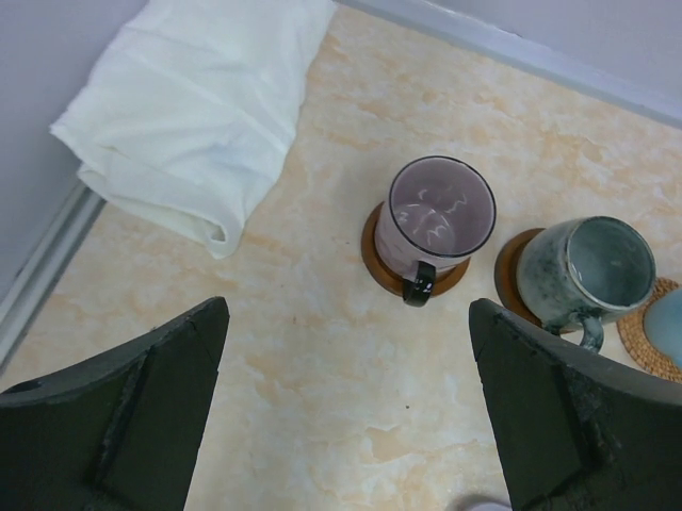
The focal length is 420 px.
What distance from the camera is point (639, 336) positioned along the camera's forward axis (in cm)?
41.1

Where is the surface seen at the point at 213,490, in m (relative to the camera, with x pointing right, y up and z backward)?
(-0.107, -0.189, -0.332)

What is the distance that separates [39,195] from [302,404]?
31.9 centimetres

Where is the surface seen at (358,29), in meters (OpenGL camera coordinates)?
(0.015, 0.275, -0.501)

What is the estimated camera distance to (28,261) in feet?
1.282

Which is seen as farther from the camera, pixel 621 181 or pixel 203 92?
pixel 621 181

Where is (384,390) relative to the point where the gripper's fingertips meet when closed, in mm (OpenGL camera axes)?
(33, -101, -224)

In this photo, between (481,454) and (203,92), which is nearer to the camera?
(481,454)

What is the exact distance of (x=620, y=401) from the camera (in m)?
0.067

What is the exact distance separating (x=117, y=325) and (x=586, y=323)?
392 mm

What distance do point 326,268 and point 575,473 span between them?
12.95 inches

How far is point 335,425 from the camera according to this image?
0.359 meters

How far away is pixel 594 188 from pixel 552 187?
0.167 feet

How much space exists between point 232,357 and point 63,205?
231 millimetres

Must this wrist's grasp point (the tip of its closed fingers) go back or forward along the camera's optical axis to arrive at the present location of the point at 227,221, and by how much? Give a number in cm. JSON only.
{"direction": "forward", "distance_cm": 21.7}

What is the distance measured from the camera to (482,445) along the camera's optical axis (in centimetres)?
36.7

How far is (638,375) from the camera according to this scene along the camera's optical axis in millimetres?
82

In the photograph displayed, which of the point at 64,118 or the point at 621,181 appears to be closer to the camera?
the point at 64,118

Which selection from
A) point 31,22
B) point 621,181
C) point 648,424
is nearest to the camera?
point 648,424

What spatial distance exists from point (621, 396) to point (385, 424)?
0.322 metres

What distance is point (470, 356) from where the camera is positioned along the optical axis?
1.284ft

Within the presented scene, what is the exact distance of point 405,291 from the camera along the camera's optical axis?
361 millimetres

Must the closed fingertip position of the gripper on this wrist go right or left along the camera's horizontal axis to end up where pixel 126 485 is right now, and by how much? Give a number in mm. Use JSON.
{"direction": "left", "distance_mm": 46}

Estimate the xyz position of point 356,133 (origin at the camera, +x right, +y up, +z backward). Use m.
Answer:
(0.011, 0.134, -0.454)

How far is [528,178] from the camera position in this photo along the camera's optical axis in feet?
1.514

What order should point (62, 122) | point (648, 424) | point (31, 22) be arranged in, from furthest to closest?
point (62, 122)
point (31, 22)
point (648, 424)

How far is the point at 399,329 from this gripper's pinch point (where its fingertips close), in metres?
0.252
